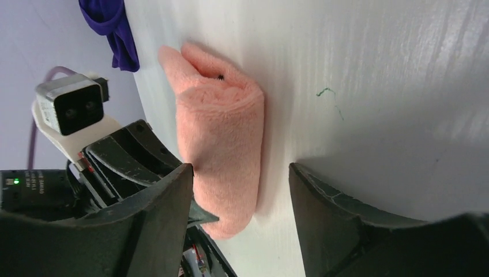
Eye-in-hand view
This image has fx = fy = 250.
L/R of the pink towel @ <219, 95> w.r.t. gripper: left
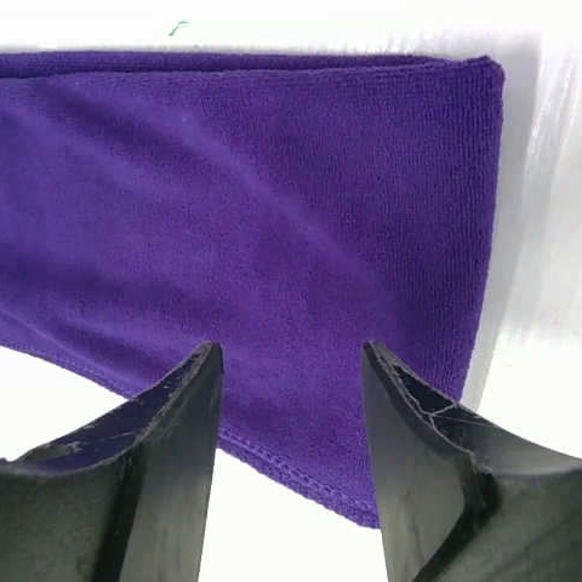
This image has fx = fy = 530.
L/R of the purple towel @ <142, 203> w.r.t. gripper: left
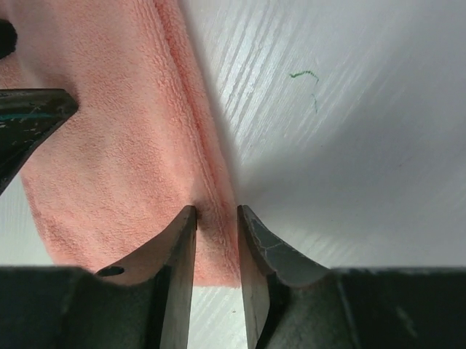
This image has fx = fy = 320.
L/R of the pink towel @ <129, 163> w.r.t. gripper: left
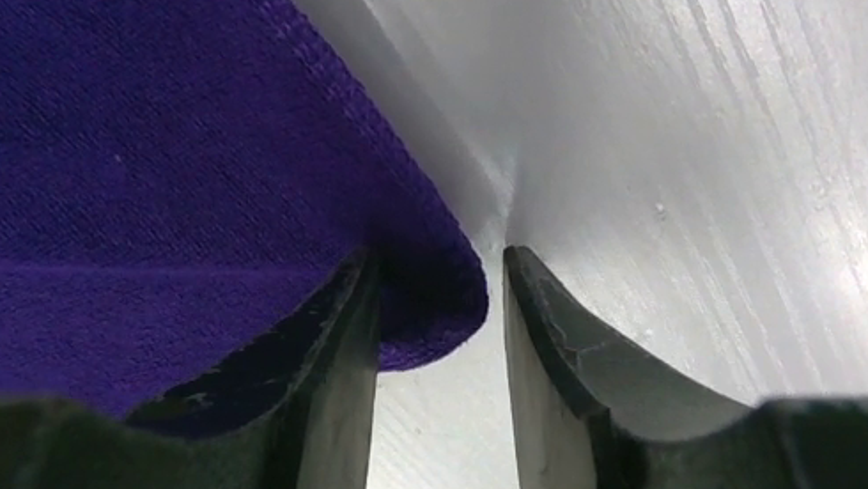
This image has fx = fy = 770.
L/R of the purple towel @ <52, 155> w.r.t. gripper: left
